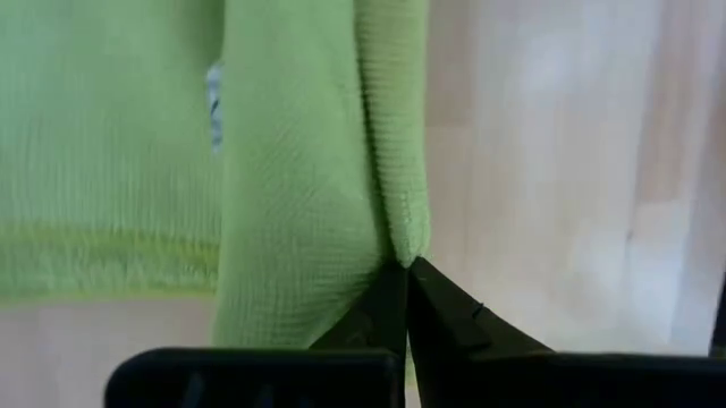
Depth-wise, of pixel <625, 58> and the lime towel at pixel <399, 240>, the nearer is the lime towel at pixel <399, 240>.
Measured from the camera, pixel <193, 297> is 4.7 inches away.
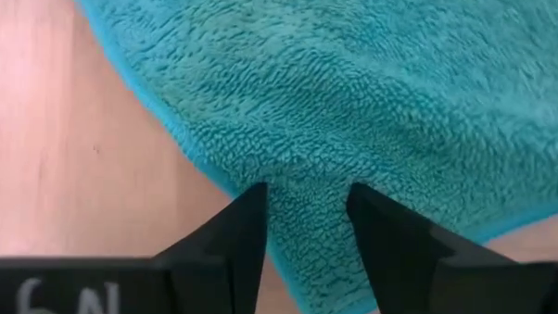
Measured from the camera, the cloth at pixel <305, 205> is 4.3 inches away.
